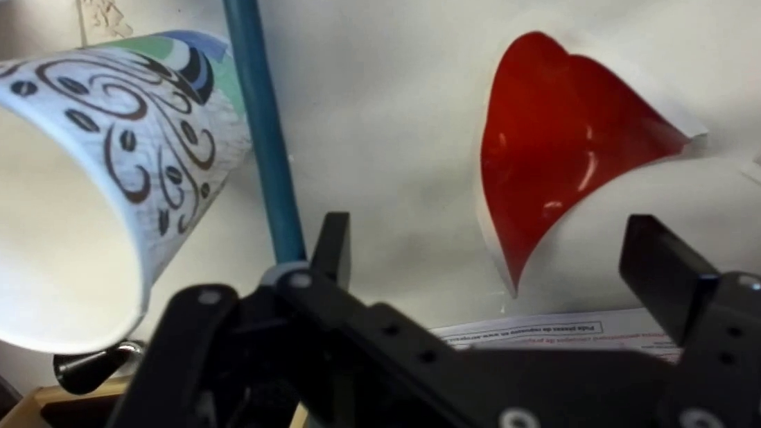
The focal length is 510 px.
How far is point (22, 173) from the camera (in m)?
0.17
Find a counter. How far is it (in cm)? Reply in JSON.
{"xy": [387, 101], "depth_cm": 22.1}
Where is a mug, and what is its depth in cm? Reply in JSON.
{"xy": [147, 127], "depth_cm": 14.4}
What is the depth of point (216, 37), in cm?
21.6
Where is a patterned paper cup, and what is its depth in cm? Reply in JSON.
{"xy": [101, 130], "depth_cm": 12.9}
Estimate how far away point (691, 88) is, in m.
0.20
